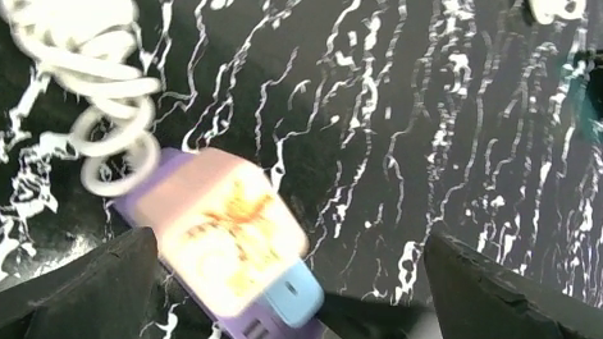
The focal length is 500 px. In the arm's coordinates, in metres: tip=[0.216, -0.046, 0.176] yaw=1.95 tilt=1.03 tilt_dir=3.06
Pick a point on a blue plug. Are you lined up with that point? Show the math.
Blue plug: at (298, 299)
Where the gripper would land, going straight down: (183, 225)
Error right in the image ≈ 0.074 m
Error up in the image ≈ -0.044 m
Image right, in the arm's axes = (cos(yaw), sin(yaw)) = (cos(1.95), sin(1.95)) = (-0.370, 0.929)
Image up, in the arm's axes = (-sin(yaw), cos(yaw)) = (-0.929, -0.370)
Move = error right · image right + error up · image up = 0.074 · (-0.370, 0.929) + (-0.044) · (-0.929, -0.370) = (0.013, 0.085) m
New position = tip + move = (0.216, -0.046) + (0.013, 0.085) = (0.229, 0.039) m
Length of the move = √(0.013² + 0.085²) = 0.086 m
Lined up (within 0.02 m)? 0.086 ≥ 0.02, so no
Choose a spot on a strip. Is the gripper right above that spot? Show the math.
Strip: at (259, 334)
Where the gripper would land, going straight down: (183, 225)
Error right in the image ≈ 0.079 m
Error up in the image ≈ -0.075 m
Image right, in the arm's axes = (cos(yaw), sin(yaw)) = (cos(1.95), sin(1.95)) = (-0.370, 0.929)
Image up, in the arm's axes = (-sin(yaw), cos(yaw)) = (-0.929, -0.370)
Move = error right · image right + error up · image up = 0.079 · (-0.370, 0.929) + (-0.075) · (-0.929, -0.370) = (0.040, 0.101) m
New position = tip + move = (0.216, -0.046) + (0.040, 0.101) = (0.256, 0.055) m
Length of the move = √(0.040² + 0.101²) = 0.109 m
Lined up (within 0.02 m)? 0.109 ≥ 0.02, so no
